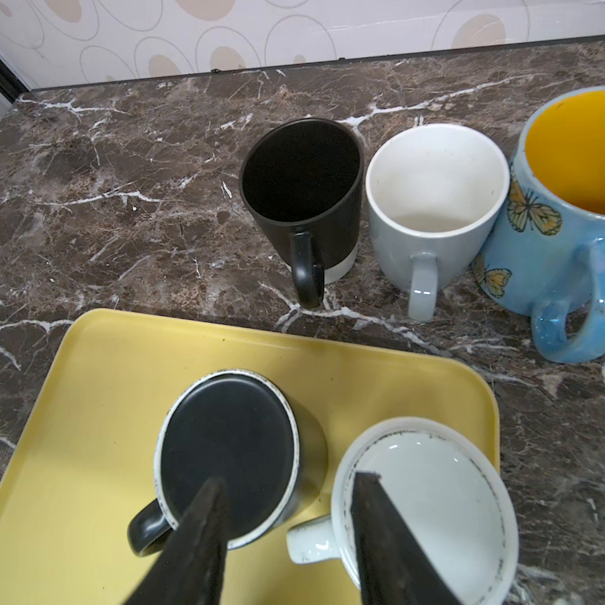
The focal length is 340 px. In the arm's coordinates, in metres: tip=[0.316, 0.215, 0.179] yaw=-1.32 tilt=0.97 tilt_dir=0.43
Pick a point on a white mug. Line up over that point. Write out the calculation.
White mug: pixel (435, 487)
Spot straight below the gripper: (330, 488)
Error right in the picture ≈ 0.049 m
Error up in the picture ≈ 0.000 m
Picture right, in the arm's axes = (cos(yaw), sin(yaw)) = (cos(-1.32), sin(-1.32)) = (0.248, -0.969)
Picture up, in the arm's axes = (-sin(yaw), cos(yaw)) = (0.969, 0.248)
Move = error right × picture right + error up × picture up = 0.049 × (0.248, -0.969) + 0.000 × (0.969, 0.248) = (0.012, -0.047) m
Goal = tip + move = (0.316, 0.215) + (0.012, -0.047) = (0.328, 0.168) m
Distance to move = √(0.012² + (-0.047)²) = 0.049 m
Lined up before moving (within 0.02 m)? 0.049 ≥ 0.02, so no
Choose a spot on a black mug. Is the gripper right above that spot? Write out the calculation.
Black mug: pixel (226, 450)
Spot straight below the gripper: (330, 488)
Error right in the picture ≈ -0.050 m
Error up in the picture ≈ 0.017 m
Picture right, in the arm's axes = (cos(yaw), sin(yaw)) = (cos(-1.32), sin(-1.32)) = (0.248, -0.969)
Picture up, in the arm's axes = (-sin(yaw), cos(yaw)) = (0.969, 0.248)
Move = error right × picture right + error up × picture up = -0.050 × (0.248, -0.969) + 0.017 × (0.969, 0.248) = (0.004, 0.053) m
Goal = tip + move = (0.316, 0.215) + (0.004, 0.053) = (0.320, 0.268) m
Distance to move = √(0.004² + 0.053²) = 0.053 m
Lined up (within 0.02 m)? 0.053 ≥ 0.02, so no
